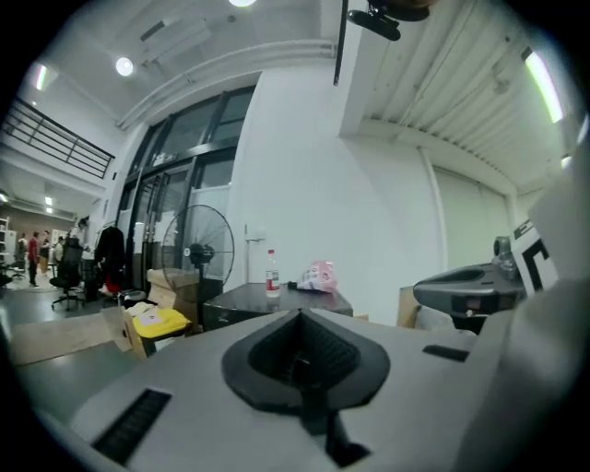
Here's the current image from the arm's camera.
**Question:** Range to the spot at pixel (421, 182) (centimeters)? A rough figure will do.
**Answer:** roughly 123 cm

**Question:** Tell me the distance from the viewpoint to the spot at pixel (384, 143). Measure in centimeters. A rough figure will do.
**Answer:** roughly 130 cm

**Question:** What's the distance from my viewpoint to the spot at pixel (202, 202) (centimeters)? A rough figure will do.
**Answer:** roughly 166 cm

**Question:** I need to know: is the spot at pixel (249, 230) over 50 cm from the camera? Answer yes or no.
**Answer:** yes

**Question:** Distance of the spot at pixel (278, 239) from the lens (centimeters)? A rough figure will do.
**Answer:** roughly 122 cm

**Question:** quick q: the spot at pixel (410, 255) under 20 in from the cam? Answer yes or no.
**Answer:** no

